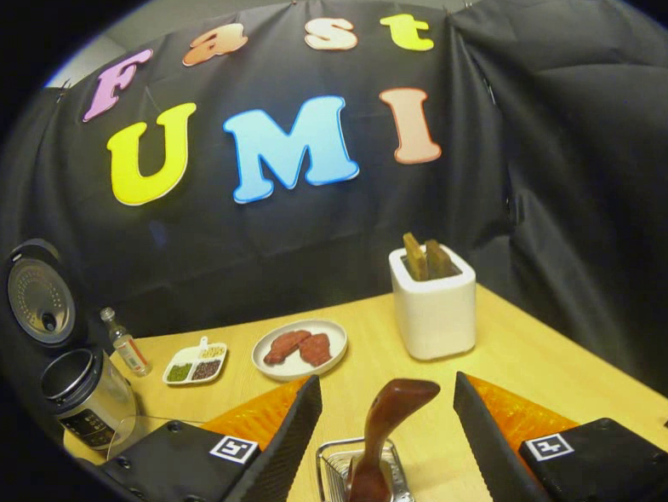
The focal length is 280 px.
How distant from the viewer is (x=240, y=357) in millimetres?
544

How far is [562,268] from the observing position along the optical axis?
61.2 cm

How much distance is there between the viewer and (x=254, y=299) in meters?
0.796

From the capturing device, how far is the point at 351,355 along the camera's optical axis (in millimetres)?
478

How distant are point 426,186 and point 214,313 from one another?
82.1 centimetres

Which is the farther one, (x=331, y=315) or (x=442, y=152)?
(x=442, y=152)

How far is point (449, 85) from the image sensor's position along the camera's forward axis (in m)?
0.761

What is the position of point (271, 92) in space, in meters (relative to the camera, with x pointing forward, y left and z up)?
(0.701, 0.225, 0.560)

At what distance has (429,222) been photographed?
84.5 centimetres

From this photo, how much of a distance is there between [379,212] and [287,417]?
76.8 cm

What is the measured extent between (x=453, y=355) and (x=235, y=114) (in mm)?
903

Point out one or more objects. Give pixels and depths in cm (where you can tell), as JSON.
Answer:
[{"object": "chopstick holder", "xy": [434, 311], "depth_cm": 36.6}, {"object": "table", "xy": [554, 363], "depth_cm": 28.0}, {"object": "little bottle", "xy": [125, 342]}, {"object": "small clear glass dish", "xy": [196, 364]}, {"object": "rice cooker", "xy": [73, 389]}, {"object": "white plate", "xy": [300, 349], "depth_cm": 52.3}]

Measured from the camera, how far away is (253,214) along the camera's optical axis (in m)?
0.757

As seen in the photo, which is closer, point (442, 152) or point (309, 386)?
point (309, 386)

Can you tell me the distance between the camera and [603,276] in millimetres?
466

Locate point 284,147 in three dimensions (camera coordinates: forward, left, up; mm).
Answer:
(738, 157, 344)

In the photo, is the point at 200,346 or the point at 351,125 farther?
the point at 351,125

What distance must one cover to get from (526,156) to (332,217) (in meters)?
0.677
